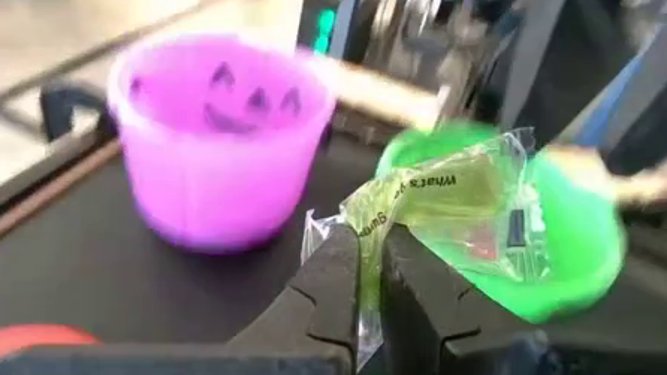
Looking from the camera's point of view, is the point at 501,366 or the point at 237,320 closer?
the point at 501,366

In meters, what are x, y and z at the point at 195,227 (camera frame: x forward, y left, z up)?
(0.390, 0.112, -0.032)

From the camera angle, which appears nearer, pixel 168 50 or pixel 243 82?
pixel 168 50

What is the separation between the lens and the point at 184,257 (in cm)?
41.5

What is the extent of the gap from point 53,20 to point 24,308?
2676mm

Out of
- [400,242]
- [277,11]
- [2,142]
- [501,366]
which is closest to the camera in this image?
[501,366]

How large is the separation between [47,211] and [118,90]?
141 millimetres

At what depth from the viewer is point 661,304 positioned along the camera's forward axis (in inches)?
18.86

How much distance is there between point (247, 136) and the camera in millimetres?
508

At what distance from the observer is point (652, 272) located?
0.508 m

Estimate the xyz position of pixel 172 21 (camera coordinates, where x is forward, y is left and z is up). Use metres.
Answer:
(2.730, 0.930, 0.960)

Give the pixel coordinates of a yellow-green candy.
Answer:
(449, 199)

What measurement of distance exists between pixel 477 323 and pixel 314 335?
2.2 cm

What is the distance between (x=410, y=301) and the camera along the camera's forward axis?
7.4cm

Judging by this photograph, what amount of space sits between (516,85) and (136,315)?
1.085ft

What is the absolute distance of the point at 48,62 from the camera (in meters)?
2.179

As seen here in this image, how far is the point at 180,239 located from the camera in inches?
16.24

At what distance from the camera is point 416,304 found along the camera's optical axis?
72 mm
